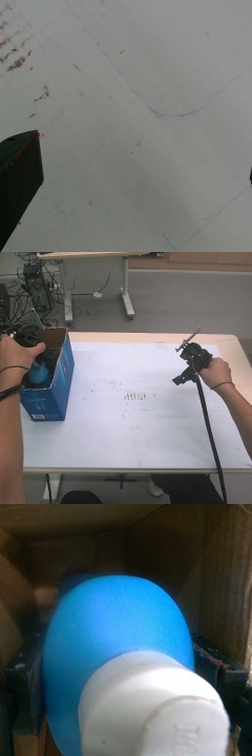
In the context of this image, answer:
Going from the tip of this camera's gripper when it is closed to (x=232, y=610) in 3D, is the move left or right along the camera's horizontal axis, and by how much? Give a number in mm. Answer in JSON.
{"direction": "right", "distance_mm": 47}

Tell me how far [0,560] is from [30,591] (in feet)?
0.28

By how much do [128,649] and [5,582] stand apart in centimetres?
7.9

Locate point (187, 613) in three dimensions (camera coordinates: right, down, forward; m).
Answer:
(0.031, -0.008, 0.123)

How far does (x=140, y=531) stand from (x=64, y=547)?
7.7 cm

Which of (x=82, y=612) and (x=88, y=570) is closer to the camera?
(x=82, y=612)

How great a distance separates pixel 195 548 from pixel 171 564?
24 millimetres

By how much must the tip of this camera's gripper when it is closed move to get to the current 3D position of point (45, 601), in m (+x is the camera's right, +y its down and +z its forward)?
(-0.073, -0.036, 0.104)

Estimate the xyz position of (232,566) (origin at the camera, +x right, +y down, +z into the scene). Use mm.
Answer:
(39, -23, 90)

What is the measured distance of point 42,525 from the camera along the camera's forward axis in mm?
135

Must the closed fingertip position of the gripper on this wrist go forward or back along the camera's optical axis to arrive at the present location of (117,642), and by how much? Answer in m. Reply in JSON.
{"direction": "back", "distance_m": 0.045}

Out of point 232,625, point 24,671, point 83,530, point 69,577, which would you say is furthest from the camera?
point 69,577

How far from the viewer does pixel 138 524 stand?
0.573 ft

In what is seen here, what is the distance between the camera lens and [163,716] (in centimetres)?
5.0

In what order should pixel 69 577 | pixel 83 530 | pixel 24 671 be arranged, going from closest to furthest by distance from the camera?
1. pixel 24 671
2. pixel 83 530
3. pixel 69 577

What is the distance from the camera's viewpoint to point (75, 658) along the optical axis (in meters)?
0.07

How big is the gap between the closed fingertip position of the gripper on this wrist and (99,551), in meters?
0.14

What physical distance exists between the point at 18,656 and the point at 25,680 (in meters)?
0.01

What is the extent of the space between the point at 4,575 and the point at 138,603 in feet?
0.25

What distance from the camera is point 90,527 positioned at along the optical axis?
17.1 centimetres

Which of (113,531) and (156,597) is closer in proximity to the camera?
(156,597)

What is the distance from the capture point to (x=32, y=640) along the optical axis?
3.27 inches

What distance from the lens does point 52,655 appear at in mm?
73

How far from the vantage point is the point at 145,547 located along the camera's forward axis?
167mm

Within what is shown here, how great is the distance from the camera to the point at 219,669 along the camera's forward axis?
75mm

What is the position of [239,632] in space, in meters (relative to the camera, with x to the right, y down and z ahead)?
(0.041, 0.001, 0.091)

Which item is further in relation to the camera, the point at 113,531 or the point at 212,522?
the point at 113,531
